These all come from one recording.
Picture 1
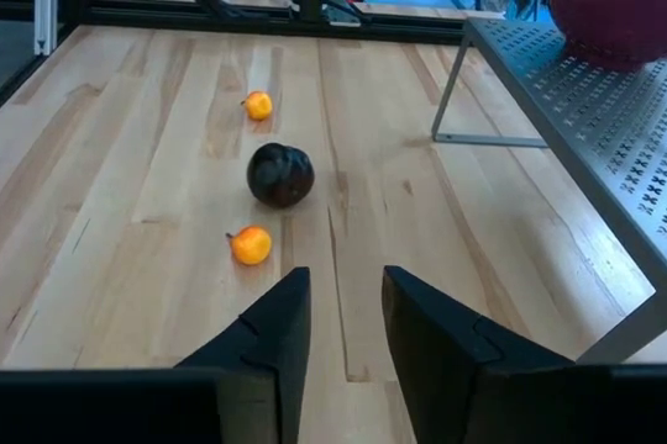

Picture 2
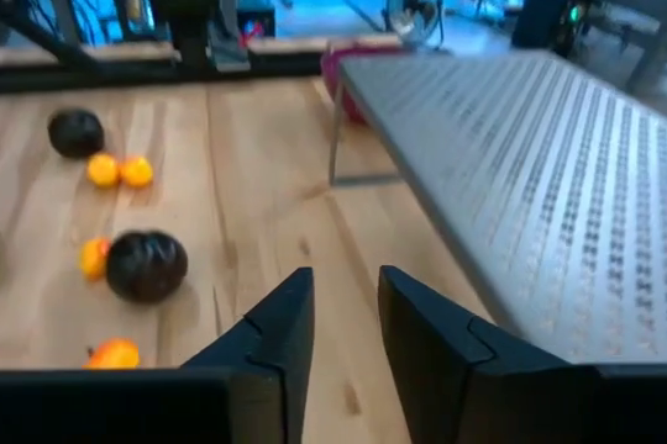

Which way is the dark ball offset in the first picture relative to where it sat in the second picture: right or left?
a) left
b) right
b
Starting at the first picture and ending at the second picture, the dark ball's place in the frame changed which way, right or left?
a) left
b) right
a
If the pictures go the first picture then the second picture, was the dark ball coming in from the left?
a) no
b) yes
a
